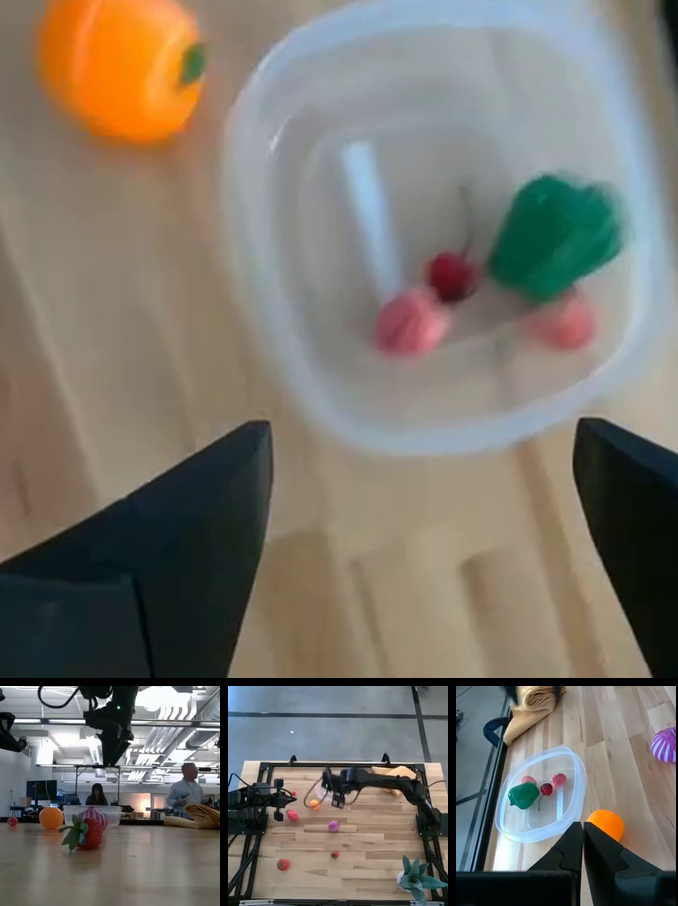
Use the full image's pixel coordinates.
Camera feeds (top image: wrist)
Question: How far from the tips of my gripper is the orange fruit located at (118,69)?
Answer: Roughly 0.174 metres.

